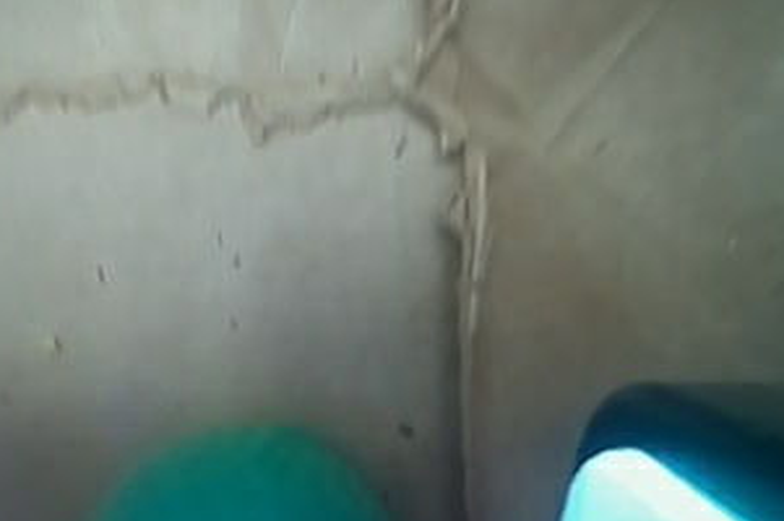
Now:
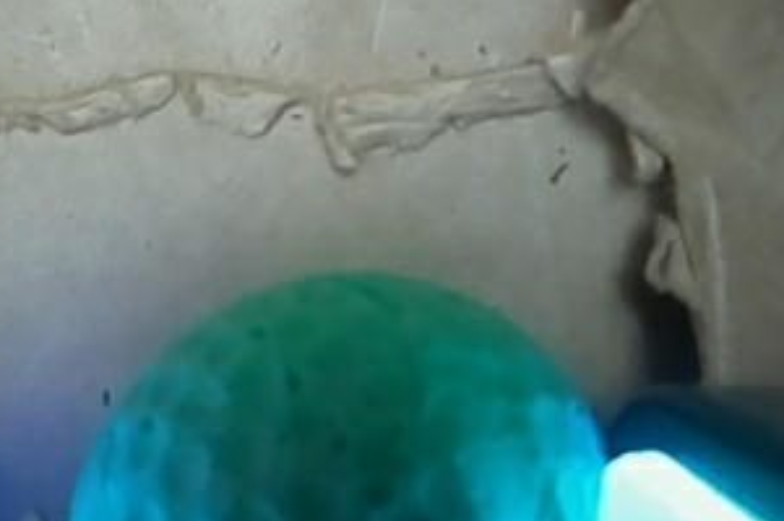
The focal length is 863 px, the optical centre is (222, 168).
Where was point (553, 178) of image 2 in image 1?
[397, 152]
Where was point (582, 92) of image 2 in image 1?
[407, 100]
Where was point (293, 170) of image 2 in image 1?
[226, 141]
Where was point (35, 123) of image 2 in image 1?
[65, 104]
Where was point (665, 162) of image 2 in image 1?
[460, 147]
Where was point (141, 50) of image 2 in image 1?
[133, 61]
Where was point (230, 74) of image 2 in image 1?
[188, 77]
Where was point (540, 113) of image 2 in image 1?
[390, 111]
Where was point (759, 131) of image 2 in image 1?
[536, 126]
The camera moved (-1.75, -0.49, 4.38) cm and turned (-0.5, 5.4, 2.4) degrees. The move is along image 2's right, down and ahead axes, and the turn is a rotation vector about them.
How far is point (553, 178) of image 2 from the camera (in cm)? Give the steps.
Match in image 1: (397, 152)
Lens distortion: small
Without the rotation = (397, 152) rotated by (0.5, -5.4, -2.4) degrees = (313, 139)
Shift in x = 313 - 553 = -240 px
Pixels from centre = 313 - 222 = 91 px
Depth = (focal length * move right - pixels from centre * move ahead) / shift = (863 * (-1.75) - 91 * 4.38) / (-240) = (-1510.25 - 398.58) / (-240) = -1908.83 / (-240) = 8.0 cm
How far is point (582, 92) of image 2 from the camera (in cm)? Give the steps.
Match in image 1: (407, 100)
Lens distortion: small
Without the rotation = (407, 100) rotated by (0.5, -5.4, -2.4) degrees = (320, 88)
Shift in x = 320 - 582 = -262 px
Pixels from centre = 320 - 222 = 98 px
Depth = (focal length * move right - pixels from centre * move ahead) / shift = (863 * (-1.75) - 98 * 4.38) / (-262) = (-1510.25 - 429.24) / (-262) = -1939.49 / (-262) = 7.4 cm
